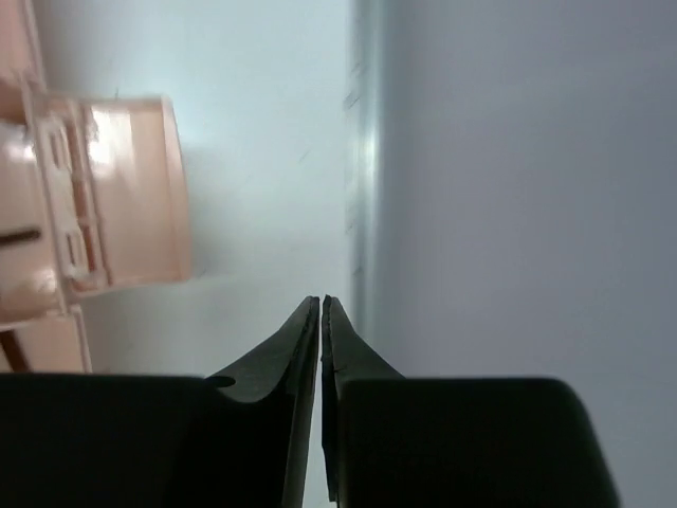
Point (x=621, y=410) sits 8.6 inches from the camera.
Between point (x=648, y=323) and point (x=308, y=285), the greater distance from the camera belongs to point (x=308, y=285).
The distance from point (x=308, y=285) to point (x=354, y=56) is 7.5 inches.
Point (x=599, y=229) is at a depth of 8.8 inches.
